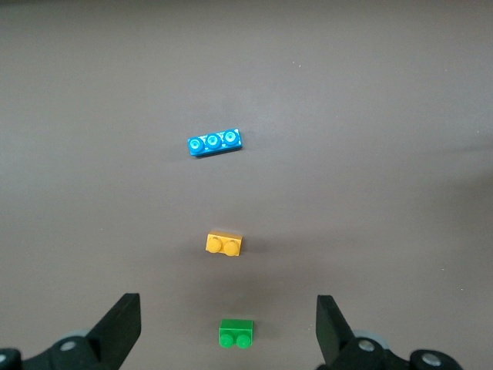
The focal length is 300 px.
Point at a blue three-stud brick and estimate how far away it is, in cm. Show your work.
Location: (226, 140)
Edge pixels: (189, 147), (240, 137)
Apparent size = √((240 - 189)² + (147 - 137)²) = 52 px
Real size ≈ 9.3 cm
Depth = focal length × real size / apparent size = 300 × 9.3 / 52 = 53.7 cm
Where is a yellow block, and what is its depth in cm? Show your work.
Location: (225, 243)
Edge pixels: (207, 240), (240, 246)
Apparent size = √((240 - 207)² + (246 - 240)²) = 34 px
Real size ≈ 6.0 cm
Depth = focal length × real size / apparent size = 300 × 6.0 / 34 = 52.9 cm
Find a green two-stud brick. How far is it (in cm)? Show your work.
Location: (235, 331)
Edge pixels: (218, 332), (252, 334)
Apparent size = √((252 - 218)² + (334 - 332)²) = 34 px
Real size ≈ 6.2 cm
Depth = focal length × real size / apparent size = 300 × 6.2 / 34 = 54.7 cm
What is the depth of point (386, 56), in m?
0.558
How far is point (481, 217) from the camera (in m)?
0.570
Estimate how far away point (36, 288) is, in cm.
60.4
